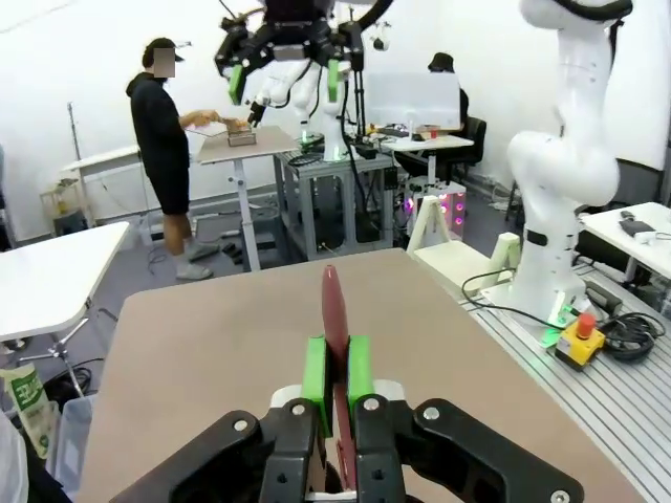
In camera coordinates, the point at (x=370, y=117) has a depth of 2.65 meters.
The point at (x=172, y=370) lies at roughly 0.51 meters from the camera.
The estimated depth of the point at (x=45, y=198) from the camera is 3.02 meters.
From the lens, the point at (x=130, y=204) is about 3.42 meters away.
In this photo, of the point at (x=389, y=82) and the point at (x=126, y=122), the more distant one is the point at (x=126, y=122).
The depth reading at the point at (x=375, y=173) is 2.61 meters.
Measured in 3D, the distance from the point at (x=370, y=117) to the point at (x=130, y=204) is 2.50 meters.
